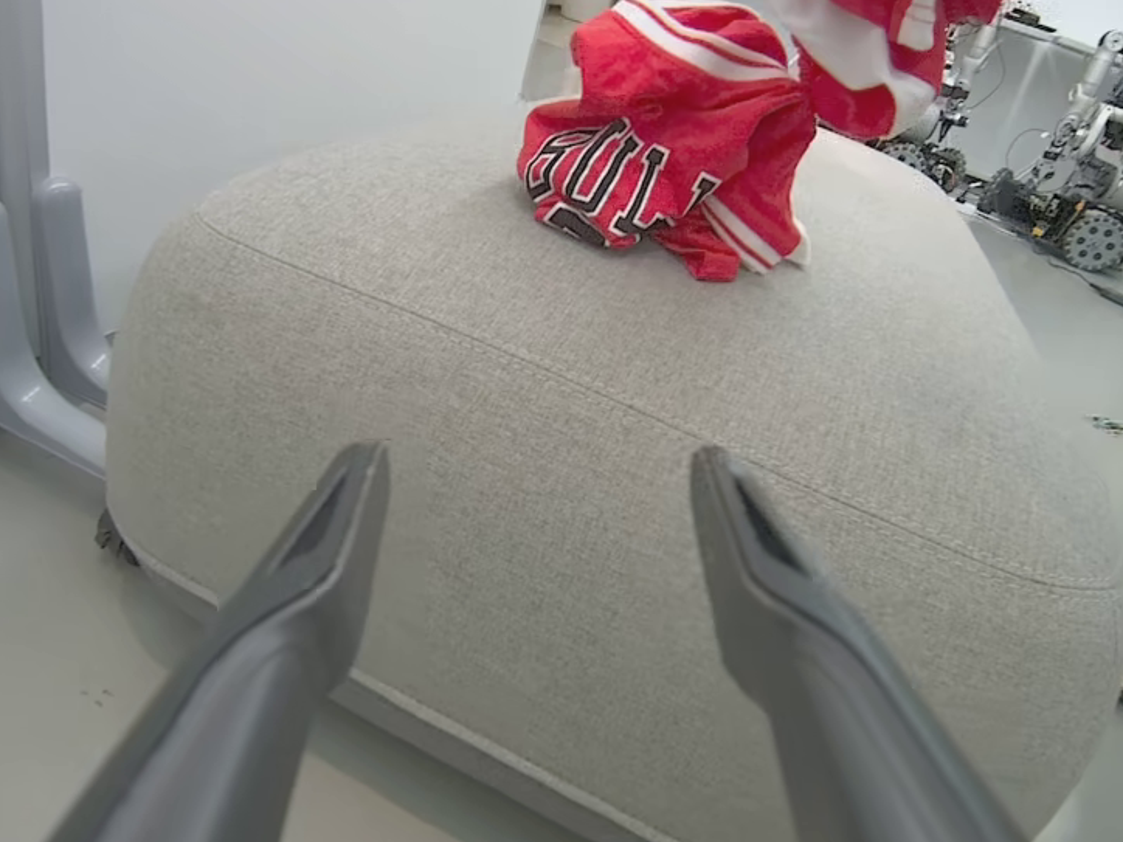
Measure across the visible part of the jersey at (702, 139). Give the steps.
Real span: about 15.0 cm
Opposite edges: (527, 121), (803, 150)
Span in pixels = sqrt((803 - 527)^2 + (150 - 121)^2) = 278 px
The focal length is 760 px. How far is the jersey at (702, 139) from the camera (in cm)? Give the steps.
Depth = focal length * real span / span in pixels = 760 * 15.0 / 278 = 41.0 cm
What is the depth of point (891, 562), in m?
0.319
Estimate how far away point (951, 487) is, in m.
0.332
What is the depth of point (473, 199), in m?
0.428
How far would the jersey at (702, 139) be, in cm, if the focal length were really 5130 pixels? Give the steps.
Depth = focal length * real span / span in pixels = 5130 * 15.0 / 278 = 276.8 cm
